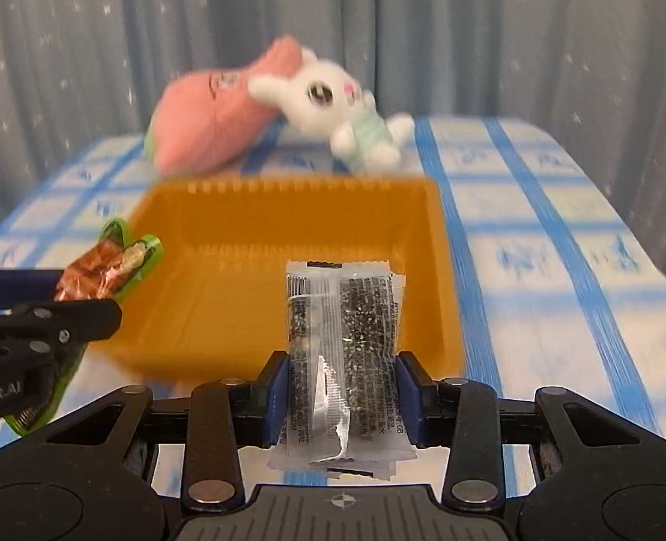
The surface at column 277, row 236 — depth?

0.419 m.

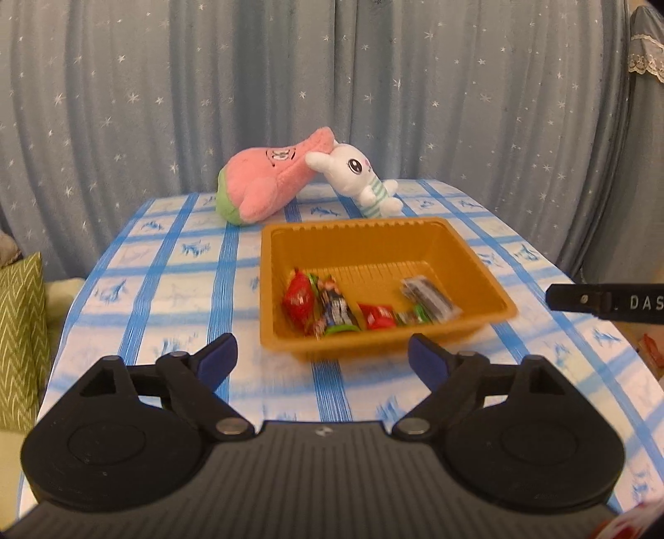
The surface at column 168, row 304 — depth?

0.375 m.

